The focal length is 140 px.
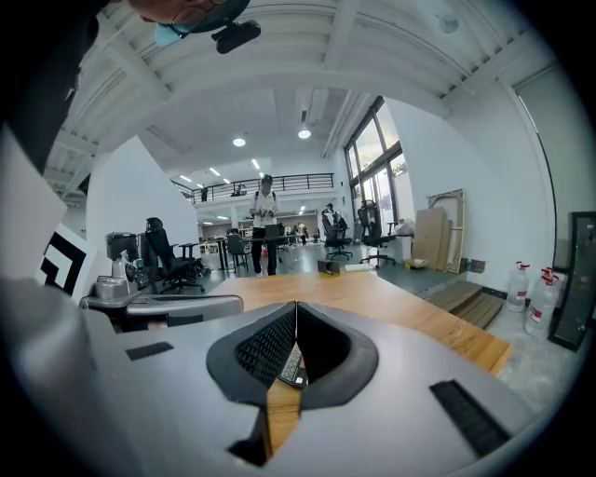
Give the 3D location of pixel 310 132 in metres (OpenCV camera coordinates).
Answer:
(0.488, -4.213, 5.001)

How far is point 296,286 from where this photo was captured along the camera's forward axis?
754 millimetres

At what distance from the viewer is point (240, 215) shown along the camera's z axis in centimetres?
664.3

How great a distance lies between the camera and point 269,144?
18.820 feet

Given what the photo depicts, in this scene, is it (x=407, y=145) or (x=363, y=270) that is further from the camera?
(x=407, y=145)

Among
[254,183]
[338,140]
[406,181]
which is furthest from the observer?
[254,183]

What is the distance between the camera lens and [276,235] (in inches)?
64.35

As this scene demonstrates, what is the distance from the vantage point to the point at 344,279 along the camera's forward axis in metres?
0.784

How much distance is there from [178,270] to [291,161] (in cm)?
638.4

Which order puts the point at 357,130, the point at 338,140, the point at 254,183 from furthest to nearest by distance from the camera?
the point at 254,183
the point at 338,140
the point at 357,130

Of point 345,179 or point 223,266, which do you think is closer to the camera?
point 223,266

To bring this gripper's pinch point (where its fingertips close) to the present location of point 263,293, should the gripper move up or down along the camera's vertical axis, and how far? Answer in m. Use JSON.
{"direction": "down", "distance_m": 0.254}

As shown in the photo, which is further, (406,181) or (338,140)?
(338,140)

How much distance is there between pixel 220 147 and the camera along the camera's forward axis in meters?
5.315

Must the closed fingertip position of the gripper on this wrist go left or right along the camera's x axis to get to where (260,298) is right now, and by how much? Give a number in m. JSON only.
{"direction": "left", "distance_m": 0.179}

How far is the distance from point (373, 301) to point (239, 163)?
7.242 meters

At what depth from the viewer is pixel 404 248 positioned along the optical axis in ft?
6.881

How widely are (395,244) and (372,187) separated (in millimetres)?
2485

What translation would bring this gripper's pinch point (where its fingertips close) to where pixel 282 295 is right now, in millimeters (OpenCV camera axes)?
(-71, 243, 542)

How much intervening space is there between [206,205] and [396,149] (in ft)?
24.085

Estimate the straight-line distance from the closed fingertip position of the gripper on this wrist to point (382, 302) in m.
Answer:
0.540

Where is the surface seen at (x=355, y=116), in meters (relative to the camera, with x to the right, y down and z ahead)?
(1.869, -3.909, 3.624)

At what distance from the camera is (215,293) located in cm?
69.9

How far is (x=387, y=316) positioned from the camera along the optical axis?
382 millimetres

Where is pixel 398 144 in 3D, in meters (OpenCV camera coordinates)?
(2.358, -2.144, 2.565)

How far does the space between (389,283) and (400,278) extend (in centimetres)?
142.3

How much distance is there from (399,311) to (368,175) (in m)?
4.770
